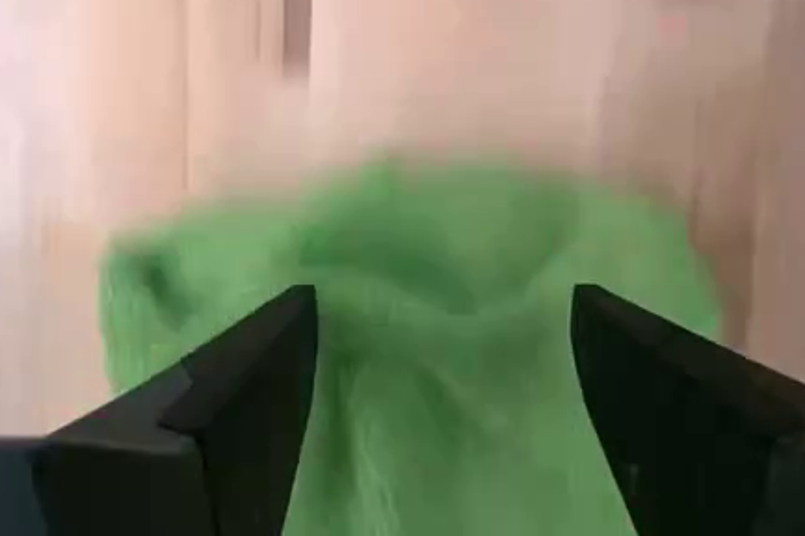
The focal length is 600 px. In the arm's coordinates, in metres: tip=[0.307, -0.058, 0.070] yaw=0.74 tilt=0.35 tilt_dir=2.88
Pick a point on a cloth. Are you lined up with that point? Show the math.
Cloth: at (426, 296)
Spot straight below the gripper: (476, 258)
Error right in the image ≈ -0.015 m
Error up in the image ≈ -0.012 m
Image right, in the arm's axes = (cos(yaw), sin(yaw)) = (cos(0.74), sin(0.74)) = (0.738, 0.674)
Image up, in the arm's axes = (-sin(yaw), cos(yaw)) = (-0.674, 0.738)
Move = error right × image right + error up × image up = -0.015 × (0.738, 0.674) + (-0.012) × (-0.674, 0.738) = (-0.003, -0.019) m
Goal = tip + move = (0.307, -0.058) + (-0.003, -0.019) = (0.304, -0.077) m
Length of the move = √((-0.003)² + (-0.019)²) = 0.019 m
Lined up (within 0.02 m)? 0.019 < 0.02, so yes
